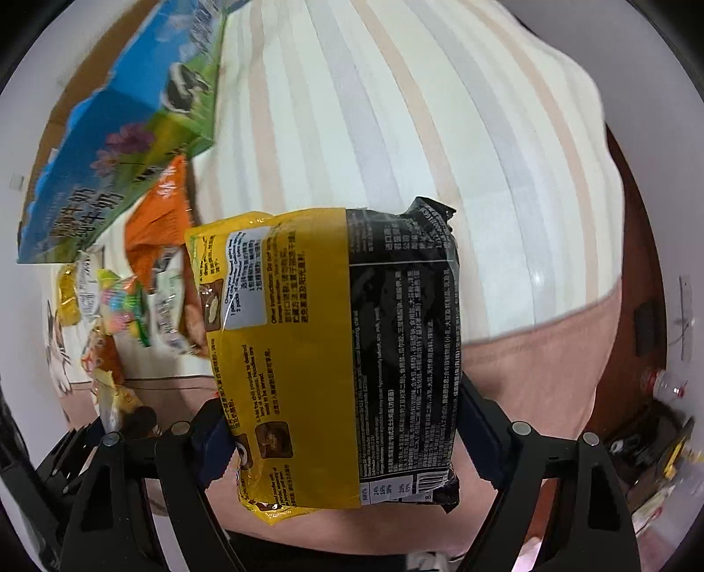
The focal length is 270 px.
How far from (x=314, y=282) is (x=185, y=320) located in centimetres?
11.6

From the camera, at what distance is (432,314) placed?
0.081 metres

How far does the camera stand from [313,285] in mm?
78

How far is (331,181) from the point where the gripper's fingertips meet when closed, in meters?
0.098

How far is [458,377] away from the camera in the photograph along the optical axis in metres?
0.084

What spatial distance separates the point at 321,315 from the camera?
79 millimetres

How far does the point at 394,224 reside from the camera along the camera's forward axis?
80mm

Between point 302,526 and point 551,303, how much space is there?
25.0 cm

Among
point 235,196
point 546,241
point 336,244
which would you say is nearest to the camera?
point 336,244

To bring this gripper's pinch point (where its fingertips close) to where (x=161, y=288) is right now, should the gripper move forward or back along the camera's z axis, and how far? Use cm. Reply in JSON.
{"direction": "forward", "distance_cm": 2.4}

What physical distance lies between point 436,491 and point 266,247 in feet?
0.392

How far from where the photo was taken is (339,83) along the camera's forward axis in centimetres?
12.4

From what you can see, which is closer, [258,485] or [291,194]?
[258,485]

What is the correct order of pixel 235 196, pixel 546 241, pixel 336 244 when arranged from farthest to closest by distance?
pixel 235 196 → pixel 546 241 → pixel 336 244

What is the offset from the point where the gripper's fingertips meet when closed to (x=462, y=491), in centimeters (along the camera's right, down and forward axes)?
(7.5, 9.6, 1.1)

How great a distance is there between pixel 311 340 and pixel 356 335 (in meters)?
0.013

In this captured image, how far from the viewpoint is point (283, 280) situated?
0.078m

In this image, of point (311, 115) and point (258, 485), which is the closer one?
point (258, 485)

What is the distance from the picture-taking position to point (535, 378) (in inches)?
4.93

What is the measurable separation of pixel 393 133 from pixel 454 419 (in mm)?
136

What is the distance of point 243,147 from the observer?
138 mm

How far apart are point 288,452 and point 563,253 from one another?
162 mm

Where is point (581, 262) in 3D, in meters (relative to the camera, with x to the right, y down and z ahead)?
(0.131, -0.021, 0.112)

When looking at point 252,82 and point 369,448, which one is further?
point 252,82

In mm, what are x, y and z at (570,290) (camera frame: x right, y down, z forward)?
(123, -5, 115)

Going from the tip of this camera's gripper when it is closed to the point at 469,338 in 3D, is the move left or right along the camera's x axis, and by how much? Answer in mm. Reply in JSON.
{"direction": "right", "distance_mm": 58}

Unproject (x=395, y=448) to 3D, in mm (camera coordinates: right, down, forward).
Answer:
(16, 52, 84)
